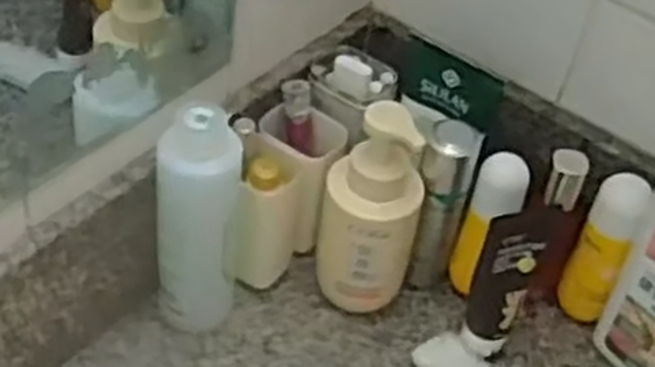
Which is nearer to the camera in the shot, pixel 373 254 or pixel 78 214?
pixel 78 214

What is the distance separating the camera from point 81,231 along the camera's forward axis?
2.309 ft

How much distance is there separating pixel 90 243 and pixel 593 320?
16.22 inches

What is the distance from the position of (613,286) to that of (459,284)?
0.12 m

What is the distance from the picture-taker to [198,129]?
0.69 meters

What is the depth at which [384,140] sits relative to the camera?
29.34 inches

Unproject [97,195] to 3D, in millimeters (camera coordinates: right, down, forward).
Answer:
(-164, 8, 713)

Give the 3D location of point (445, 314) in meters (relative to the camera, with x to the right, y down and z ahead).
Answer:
(0.101, 0.111, 0.862)

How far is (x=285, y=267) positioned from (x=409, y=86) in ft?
0.62

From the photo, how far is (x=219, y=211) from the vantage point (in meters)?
0.74

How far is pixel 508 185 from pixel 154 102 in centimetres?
28.5

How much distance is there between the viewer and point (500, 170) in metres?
0.79

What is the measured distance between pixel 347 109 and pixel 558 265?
0.22 metres

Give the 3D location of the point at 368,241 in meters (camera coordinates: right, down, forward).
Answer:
(0.031, 0.044, 0.774)

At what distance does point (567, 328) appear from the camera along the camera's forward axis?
0.86 m

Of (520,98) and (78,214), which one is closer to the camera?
(78,214)

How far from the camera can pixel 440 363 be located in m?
0.81

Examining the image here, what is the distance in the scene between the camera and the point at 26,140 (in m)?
0.92

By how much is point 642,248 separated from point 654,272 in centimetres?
2.0

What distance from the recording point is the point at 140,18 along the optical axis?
33.75 inches
